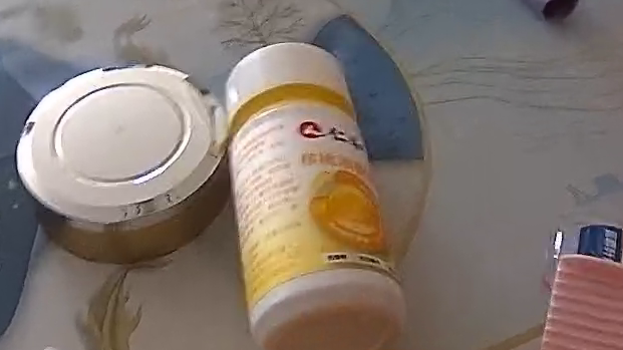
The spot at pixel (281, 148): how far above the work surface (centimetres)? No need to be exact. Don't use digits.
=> Four centimetres.
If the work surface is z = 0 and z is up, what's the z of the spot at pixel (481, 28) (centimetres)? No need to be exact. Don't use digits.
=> Zero centimetres.
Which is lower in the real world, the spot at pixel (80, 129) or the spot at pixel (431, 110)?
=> The spot at pixel (431, 110).
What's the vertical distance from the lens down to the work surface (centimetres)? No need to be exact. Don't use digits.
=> Twenty-one centimetres.
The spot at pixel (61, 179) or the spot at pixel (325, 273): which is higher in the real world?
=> The spot at pixel (325, 273).
